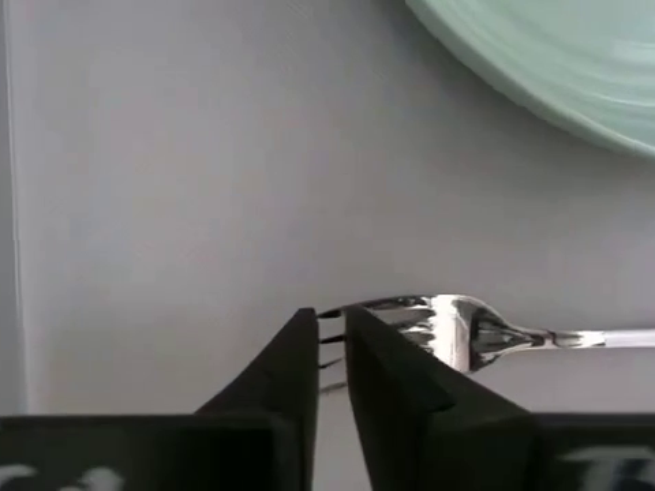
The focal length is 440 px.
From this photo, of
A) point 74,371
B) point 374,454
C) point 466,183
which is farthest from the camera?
point 466,183

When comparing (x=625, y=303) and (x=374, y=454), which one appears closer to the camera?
(x=374, y=454)

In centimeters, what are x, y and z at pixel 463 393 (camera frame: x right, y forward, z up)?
(1.9, 6.6, -2.1)

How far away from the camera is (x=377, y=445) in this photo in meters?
0.08

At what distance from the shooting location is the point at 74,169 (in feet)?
0.40

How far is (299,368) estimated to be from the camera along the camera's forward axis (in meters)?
0.07

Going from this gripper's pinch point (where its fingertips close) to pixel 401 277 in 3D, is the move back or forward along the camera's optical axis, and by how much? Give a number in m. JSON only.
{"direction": "forward", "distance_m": 0.025}

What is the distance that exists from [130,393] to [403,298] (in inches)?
3.26

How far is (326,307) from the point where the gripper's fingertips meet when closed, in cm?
2.2

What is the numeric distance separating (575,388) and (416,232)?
0.07 m

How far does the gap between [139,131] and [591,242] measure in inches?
5.68

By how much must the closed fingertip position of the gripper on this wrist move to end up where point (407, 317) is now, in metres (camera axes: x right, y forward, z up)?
(0.022, 0.017, 0.000)

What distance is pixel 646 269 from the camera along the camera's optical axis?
5.92 inches

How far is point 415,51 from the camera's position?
14.2 cm

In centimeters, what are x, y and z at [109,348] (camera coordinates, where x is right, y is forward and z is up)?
(-6.2, 12.0, -2.9)

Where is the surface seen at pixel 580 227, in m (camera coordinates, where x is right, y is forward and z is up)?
(0.080, 0.147, 0.006)

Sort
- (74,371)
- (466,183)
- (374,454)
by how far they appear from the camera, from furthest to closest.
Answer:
(466,183), (74,371), (374,454)

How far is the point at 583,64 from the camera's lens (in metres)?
0.14

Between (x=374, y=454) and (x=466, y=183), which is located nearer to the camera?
(x=374, y=454)

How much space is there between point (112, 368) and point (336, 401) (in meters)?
0.07

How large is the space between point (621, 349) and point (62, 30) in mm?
198

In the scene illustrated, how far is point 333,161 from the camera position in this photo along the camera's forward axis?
135 mm

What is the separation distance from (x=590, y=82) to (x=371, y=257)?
8.2cm

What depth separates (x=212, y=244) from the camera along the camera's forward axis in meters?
0.13

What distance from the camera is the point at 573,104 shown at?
0.13 meters

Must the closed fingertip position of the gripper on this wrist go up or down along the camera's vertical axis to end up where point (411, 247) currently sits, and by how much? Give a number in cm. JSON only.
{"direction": "up", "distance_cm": 2.0}

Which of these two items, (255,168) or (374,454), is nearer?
(374,454)
